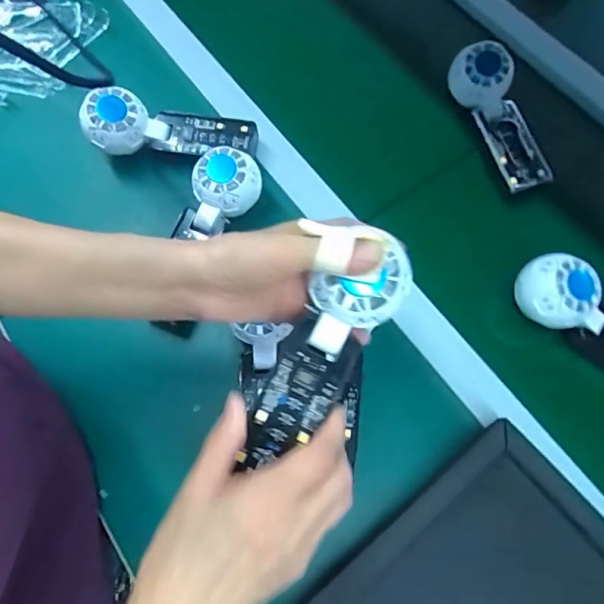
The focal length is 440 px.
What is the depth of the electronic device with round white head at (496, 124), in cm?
44.9
